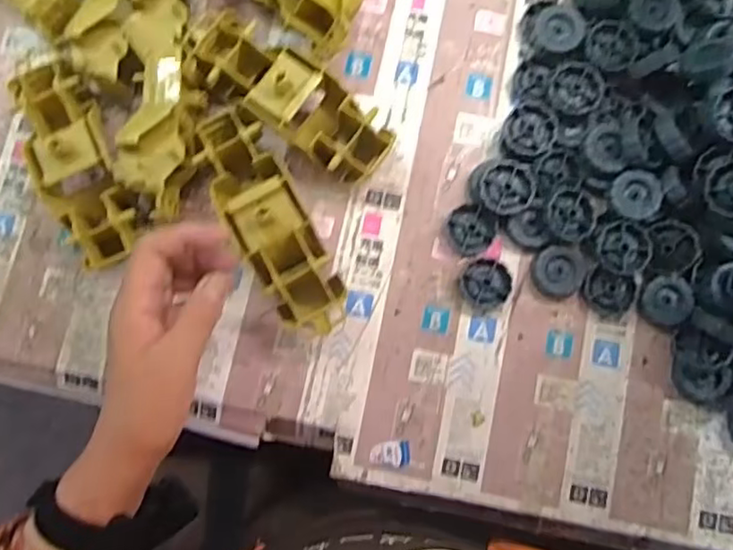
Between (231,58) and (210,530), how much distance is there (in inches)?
14.67

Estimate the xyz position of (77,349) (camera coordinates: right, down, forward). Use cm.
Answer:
(-22.7, 5.9, 48.7)

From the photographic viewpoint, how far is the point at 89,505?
360 millimetres

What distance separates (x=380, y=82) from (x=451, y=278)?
16.7cm

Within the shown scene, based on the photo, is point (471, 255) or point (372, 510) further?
point (372, 510)

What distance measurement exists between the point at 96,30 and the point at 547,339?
0.416 metres

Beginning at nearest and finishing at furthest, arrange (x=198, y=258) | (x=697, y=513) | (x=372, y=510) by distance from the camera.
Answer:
(x=198, y=258)
(x=697, y=513)
(x=372, y=510)

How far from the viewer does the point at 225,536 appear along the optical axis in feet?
1.651

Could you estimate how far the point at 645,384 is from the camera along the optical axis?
48.1 cm

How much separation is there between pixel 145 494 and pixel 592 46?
462 millimetres

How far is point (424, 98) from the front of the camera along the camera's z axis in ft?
1.657

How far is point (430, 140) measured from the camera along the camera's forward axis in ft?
1.638

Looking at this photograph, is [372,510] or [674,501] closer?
[674,501]

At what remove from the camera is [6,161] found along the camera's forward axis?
51.1cm

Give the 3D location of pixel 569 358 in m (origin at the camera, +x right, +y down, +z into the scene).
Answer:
(0.155, 0.064, 0.482)

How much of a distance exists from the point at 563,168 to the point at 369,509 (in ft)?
1.056

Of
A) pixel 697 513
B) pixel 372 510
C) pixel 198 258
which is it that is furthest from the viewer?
pixel 372 510

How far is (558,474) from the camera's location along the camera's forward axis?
0.470 m

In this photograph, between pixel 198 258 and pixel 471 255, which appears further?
pixel 471 255

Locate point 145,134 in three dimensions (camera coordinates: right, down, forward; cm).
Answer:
(-16.0, -10.2, 45.0)

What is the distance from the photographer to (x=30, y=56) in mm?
484

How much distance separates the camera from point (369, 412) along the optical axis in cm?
47.4

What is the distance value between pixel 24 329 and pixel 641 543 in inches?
19.91
